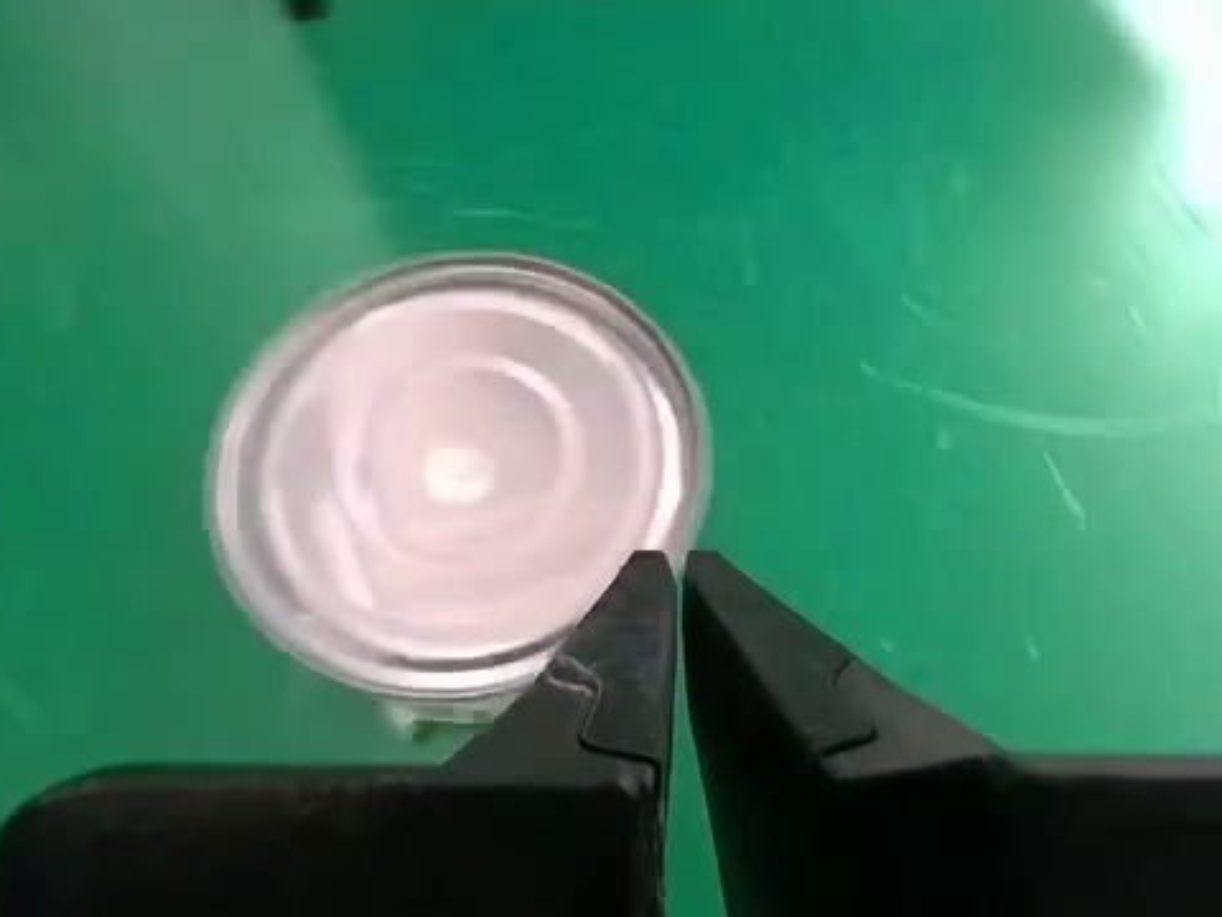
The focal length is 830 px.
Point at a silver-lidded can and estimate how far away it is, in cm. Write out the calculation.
Position in the image: (459, 457)
Opposite edges: (254, 621), (648, 319)
Span in the image = sqrt((648 - 254)^2 + (621 - 319)^2) = 496 px
Actual span: about 8.9 cm
Distance = focal length * actual span / span in the image = 830 * 8.9 / 496 = 14.9 cm
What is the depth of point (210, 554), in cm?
17.6
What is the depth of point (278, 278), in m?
0.208
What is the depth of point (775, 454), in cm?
18.5
